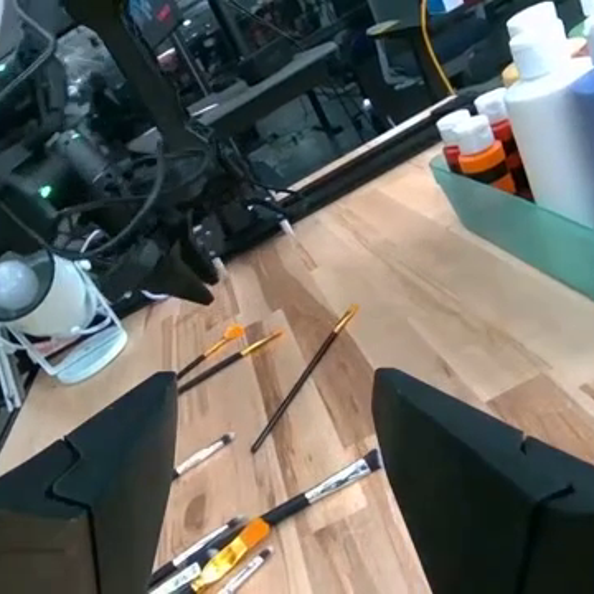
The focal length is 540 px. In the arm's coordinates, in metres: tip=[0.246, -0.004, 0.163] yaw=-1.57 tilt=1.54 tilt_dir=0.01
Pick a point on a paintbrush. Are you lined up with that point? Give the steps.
Paintbrush: pixel (352, 311)
Spot straight below the gripper: below the image
Error right in the image ~ 0.016 m
Error up in the image ~ 0.344 m
Image right, in the arm's axes = (cos(yaw), sin(yaw)) = (cos(-1.57), sin(-1.57)) = (0.001, -1.000)
Image up, in the arm's axes = (-sin(yaw), cos(yaw)) = (1.000, 0.001)
Move = error right * image right + error up * image up = 0.016 * (0.001, -1.000) + 0.344 * (1.000, 0.001) = (0.344, -0.016) m
New position = tip + move = (0.246, -0.004) + (0.344, -0.016) = (0.590, -0.020) m
Length of the move = sqrt(0.344**2 + (-0.016)**2) = 0.344 m
Lined up (within 0.02 m)? 0.344 >= 0.02, so no
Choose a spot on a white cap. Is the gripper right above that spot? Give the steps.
White cap: pixel (474, 129)
Spot straight below the gripper: below the image
Error right in the image ~ 0.165 m
Error up in the image ~ 0.340 m
Image right, in the arm's axes = (cos(yaw), sin(yaw)) = (cos(-1.57), sin(-1.57)) = (0.001, -1.000)
Image up, in the arm's axes = (-sin(yaw), cos(yaw)) = (1.000, 0.001)
Move = error right * image right + error up * image up = 0.165 * (0.001, -1.000) + 0.340 * (1.000, 0.001) = (0.340, -0.165) m
New position = tip + move = (0.246, -0.004) + (0.340, -0.165) = (0.586, -0.169) m
Length of the move = sqrt(0.340**2 + (-0.165)**2) = 0.378 m
Lined up (within 0.02 m)? 0.378 >= 0.02, so no
